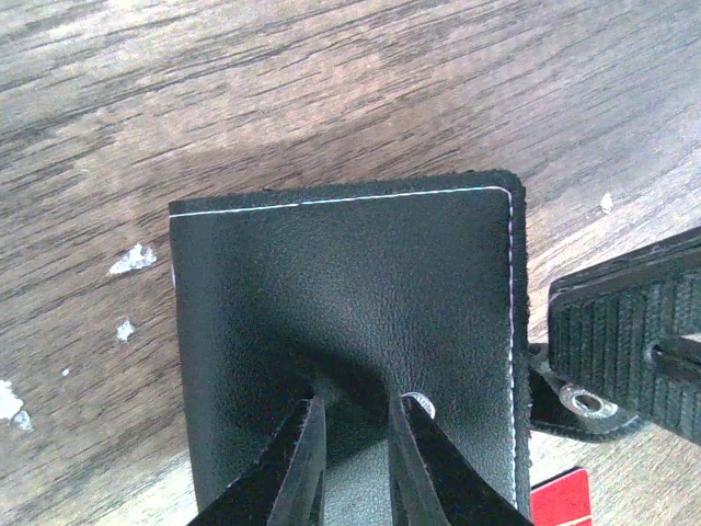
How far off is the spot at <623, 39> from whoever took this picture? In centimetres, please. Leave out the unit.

13.6

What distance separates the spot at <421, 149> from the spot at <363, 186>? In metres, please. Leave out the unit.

0.035

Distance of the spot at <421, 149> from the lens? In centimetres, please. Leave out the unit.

11.8

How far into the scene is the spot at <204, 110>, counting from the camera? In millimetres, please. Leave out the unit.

99

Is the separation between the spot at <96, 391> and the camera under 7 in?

yes

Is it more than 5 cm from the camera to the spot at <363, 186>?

yes

